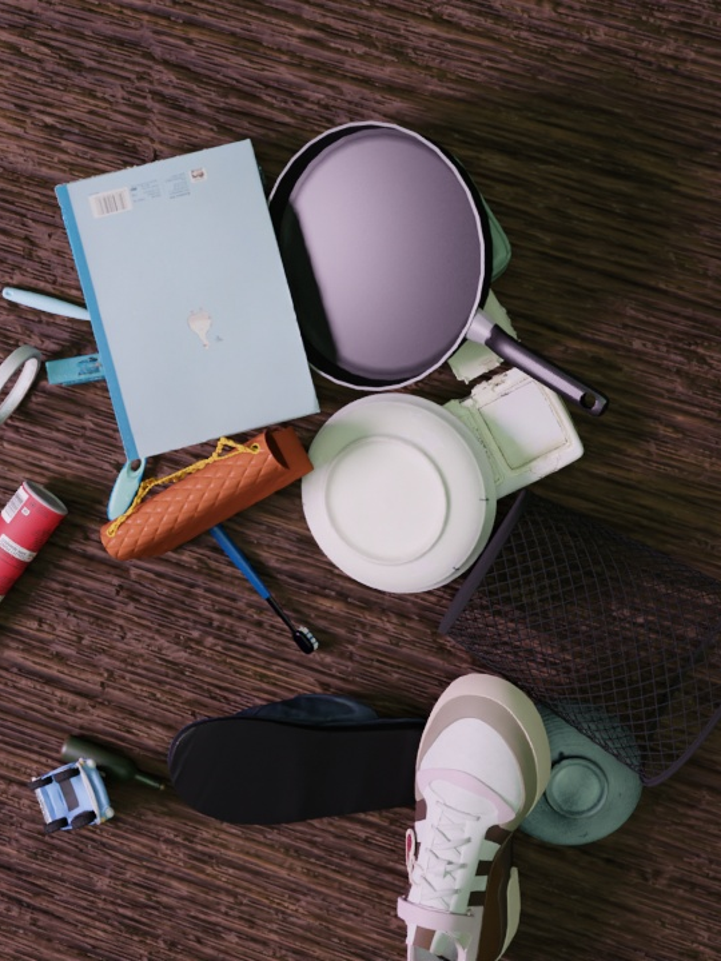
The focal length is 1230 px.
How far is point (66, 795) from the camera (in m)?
1.10
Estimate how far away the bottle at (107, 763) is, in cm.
117.0
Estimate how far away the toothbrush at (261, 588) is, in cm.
114.6
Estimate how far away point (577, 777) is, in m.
1.07
